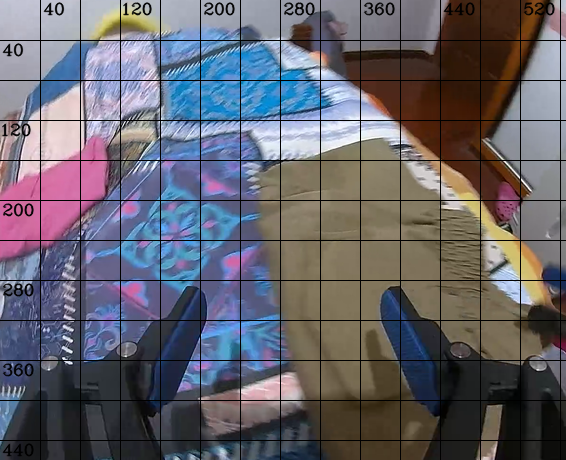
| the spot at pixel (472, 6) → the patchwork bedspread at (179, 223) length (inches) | 87.3 |
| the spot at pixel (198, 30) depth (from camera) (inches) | 22.1 |
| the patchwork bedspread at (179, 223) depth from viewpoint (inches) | 10.0 |
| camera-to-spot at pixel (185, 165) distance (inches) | 11.5 |
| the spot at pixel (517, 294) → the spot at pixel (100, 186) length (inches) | 20.5 |
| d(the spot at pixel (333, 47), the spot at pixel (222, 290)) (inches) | 58.6 |
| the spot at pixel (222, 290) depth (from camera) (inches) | 8.4 |
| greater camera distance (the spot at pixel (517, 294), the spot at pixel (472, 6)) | spot at pixel (472, 6) |
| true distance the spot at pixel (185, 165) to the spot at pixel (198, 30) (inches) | 19.7 |
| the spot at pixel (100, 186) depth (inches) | 12.7 |
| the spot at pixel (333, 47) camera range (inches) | 50.4 |
